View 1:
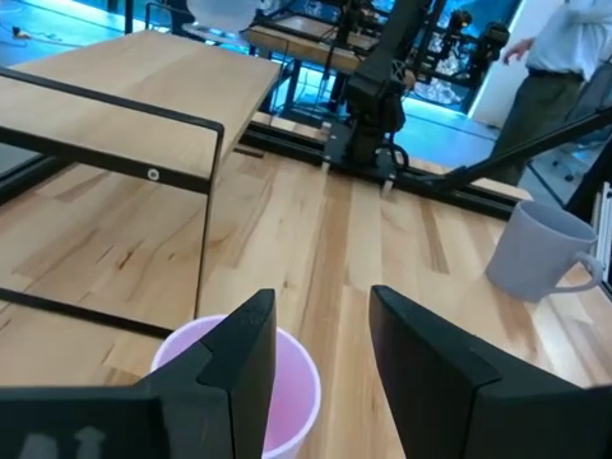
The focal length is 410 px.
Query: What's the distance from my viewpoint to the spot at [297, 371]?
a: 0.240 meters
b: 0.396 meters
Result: a: 0.240 meters
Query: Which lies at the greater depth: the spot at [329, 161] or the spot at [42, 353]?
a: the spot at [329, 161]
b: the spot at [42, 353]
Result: a: the spot at [329, 161]
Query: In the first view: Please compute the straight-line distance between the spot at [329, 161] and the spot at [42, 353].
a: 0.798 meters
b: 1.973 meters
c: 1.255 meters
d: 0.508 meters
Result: d: 0.508 meters
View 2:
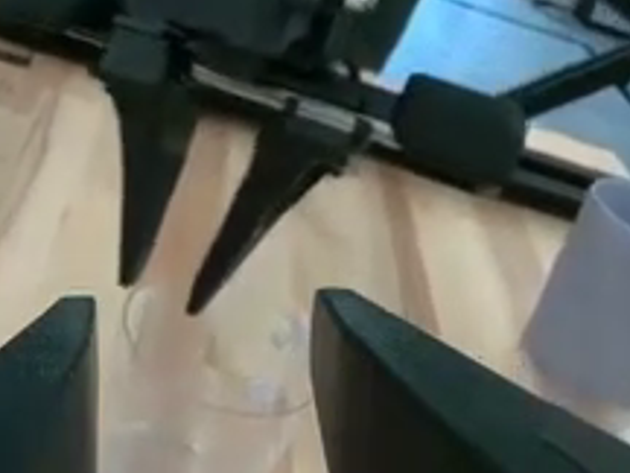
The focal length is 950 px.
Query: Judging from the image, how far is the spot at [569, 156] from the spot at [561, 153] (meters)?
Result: 0.008 meters
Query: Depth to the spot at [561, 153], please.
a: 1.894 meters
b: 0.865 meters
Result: b: 0.865 meters
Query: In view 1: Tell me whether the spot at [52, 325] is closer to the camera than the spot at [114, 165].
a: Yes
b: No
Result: b: No
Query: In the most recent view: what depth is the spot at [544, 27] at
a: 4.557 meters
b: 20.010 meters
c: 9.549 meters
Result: a: 4.557 meters
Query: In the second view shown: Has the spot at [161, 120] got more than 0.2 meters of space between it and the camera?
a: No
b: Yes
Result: b: Yes
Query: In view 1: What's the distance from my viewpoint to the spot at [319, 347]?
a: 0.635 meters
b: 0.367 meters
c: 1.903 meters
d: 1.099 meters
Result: b: 0.367 meters
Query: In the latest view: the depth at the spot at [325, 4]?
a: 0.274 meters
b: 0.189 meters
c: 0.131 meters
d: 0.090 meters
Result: a: 0.274 meters
